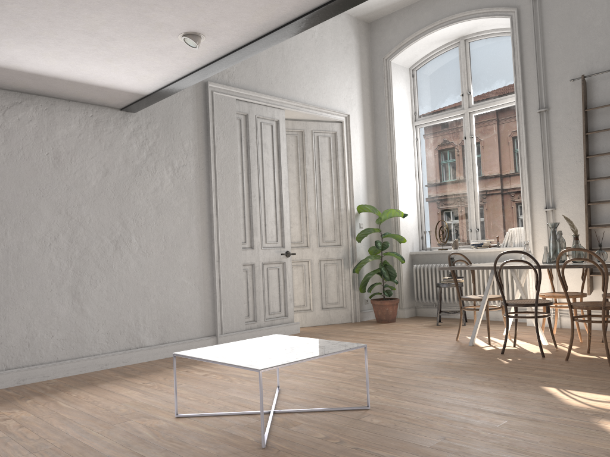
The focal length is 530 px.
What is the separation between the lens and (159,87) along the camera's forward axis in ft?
14.9

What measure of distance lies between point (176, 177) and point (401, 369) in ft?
9.81

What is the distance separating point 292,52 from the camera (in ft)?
22.4

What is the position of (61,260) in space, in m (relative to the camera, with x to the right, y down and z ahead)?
(-2.15, 0.24, 4.66)

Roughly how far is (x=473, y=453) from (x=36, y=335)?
3676mm

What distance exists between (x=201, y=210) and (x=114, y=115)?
1.30 m

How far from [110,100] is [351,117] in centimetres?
370

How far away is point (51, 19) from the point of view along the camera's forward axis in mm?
3212

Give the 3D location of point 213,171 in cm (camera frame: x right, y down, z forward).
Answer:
(-101, -69, 585)

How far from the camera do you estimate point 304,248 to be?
713cm

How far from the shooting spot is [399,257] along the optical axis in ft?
23.5

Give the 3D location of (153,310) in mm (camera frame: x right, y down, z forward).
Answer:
(-1500, 774, 5247)

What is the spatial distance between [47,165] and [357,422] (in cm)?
346

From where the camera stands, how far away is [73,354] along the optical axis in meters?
4.68

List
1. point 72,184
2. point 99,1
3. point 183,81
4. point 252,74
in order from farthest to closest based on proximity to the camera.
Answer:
point 252,74 → point 72,184 → point 183,81 → point 99,1

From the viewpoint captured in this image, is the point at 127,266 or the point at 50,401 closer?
the point at 50,401

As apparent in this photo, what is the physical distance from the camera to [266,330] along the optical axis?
6199mm

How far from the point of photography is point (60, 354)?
4608 mm

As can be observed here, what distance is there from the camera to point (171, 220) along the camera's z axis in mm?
5453

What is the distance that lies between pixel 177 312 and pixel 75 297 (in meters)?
1.04

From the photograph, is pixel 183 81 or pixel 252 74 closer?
pixel 183 81

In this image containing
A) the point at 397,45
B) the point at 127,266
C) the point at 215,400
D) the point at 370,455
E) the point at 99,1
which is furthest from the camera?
the point at 397,45
